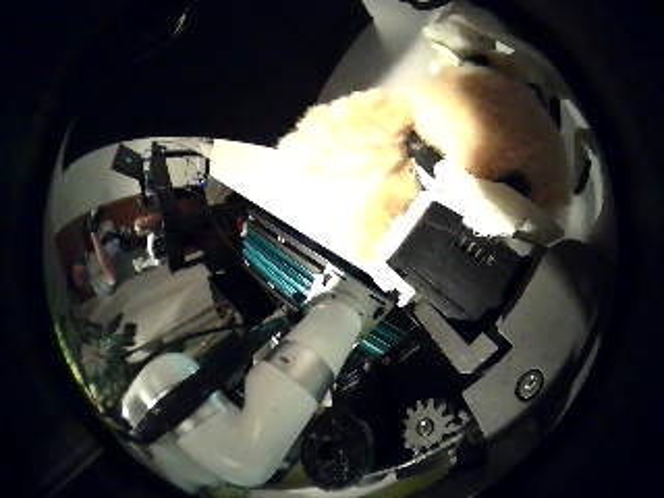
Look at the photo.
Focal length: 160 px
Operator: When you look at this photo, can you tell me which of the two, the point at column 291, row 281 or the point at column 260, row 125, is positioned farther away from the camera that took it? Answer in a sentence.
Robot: The point at column 291, row 281 lies farther out.
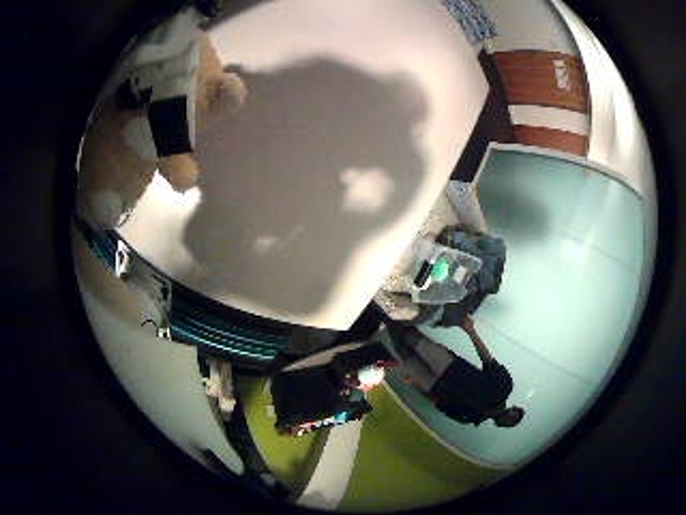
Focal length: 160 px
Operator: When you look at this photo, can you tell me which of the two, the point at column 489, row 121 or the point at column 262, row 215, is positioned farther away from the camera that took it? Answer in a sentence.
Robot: The point at column 489, row 121 lies farther out.
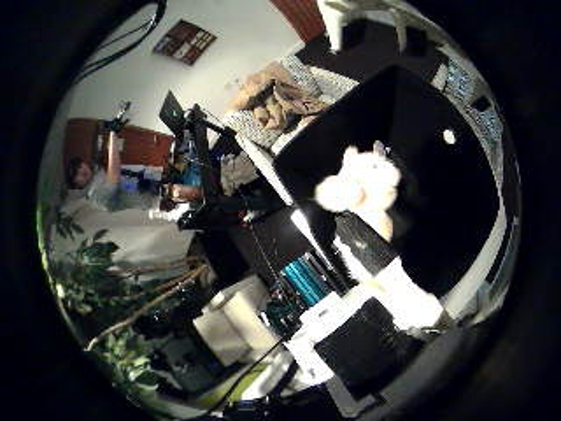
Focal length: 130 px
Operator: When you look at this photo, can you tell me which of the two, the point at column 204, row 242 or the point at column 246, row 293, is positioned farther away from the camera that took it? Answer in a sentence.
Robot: The point at column 204, row 242 lies farther out.
